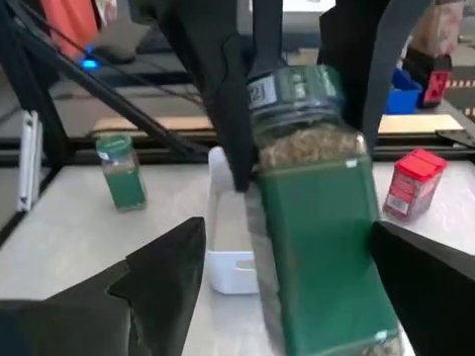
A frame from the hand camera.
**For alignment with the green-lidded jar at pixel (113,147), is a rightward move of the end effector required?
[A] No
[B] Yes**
[A] No

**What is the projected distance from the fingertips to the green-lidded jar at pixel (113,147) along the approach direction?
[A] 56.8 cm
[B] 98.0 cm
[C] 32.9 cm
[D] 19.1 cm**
[C] 32.9 cm

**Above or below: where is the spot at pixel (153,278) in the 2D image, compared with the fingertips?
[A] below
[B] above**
[A] below

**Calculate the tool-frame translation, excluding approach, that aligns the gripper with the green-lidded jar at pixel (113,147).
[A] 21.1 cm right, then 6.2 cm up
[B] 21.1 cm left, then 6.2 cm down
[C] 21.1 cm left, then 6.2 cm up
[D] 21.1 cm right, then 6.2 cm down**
[B] 21.1 cm left, then 6.2 cm down

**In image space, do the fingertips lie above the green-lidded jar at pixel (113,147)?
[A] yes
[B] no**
[B] no

